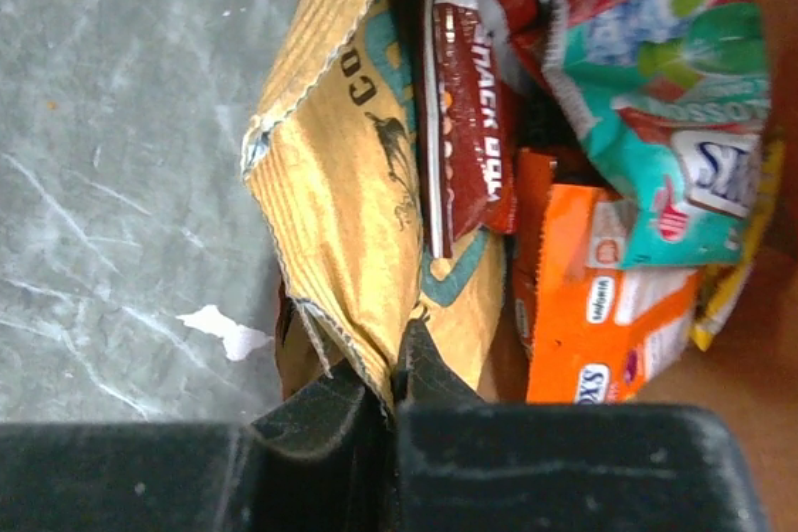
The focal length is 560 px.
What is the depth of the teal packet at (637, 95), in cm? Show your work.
Physical size: about 8.5 cm
Endpoints: (555, 95), (768, 95)
Size in the image = 768 - 555 = 213 px
Distance from the camera = focal length * physical size / size in the image = 560 * 8.5 / 213 = 22.3 cm
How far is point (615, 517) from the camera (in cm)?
3.0
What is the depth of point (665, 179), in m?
0.200
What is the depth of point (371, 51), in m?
0.137
